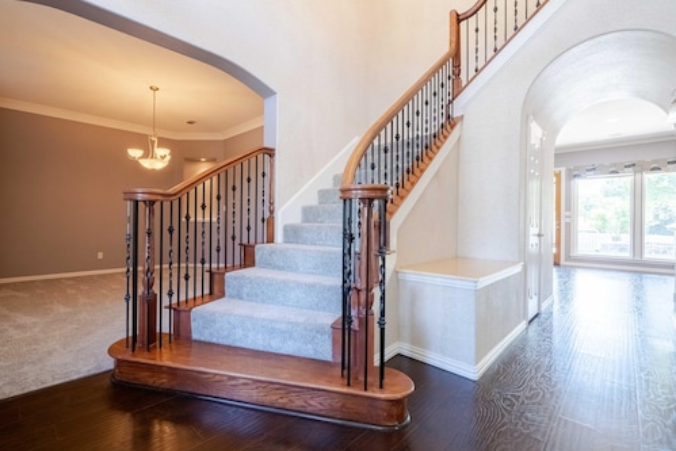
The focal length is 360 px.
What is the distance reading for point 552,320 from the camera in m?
3.97

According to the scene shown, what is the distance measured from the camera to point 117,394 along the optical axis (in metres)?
2.04

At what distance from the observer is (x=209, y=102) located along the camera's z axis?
18.2 ft

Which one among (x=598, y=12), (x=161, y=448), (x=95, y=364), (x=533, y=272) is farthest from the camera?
(x=533, y=272)

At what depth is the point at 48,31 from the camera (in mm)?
3317

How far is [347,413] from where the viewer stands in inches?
73.6

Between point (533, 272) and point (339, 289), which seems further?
point (533, 272)

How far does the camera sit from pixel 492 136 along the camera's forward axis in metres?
3.56

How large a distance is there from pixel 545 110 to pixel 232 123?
524 centimetres

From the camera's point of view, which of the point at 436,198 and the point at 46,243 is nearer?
the point at 436,198

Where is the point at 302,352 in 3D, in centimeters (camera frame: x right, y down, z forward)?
(-24, 81, 227)

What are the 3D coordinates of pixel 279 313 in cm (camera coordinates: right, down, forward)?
(-41, 60, 241)

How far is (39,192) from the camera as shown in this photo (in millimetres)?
5543

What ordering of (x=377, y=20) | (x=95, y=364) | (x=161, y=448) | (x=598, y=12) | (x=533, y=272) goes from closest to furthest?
(x=161, y=448) → (x=95, y=364) → (x=598, y=12) → (x=533, y=272) → (x=377, y=20)

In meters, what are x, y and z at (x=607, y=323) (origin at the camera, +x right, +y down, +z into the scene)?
(2.73, 1.00, 3.92)

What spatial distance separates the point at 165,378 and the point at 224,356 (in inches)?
14.2

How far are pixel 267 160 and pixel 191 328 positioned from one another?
183 cm

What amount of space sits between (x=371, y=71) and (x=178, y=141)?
4.55m

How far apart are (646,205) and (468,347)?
26.5 feet

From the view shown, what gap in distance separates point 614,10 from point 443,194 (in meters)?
1.91

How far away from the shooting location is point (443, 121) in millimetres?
3760

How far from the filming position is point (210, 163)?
7724mm
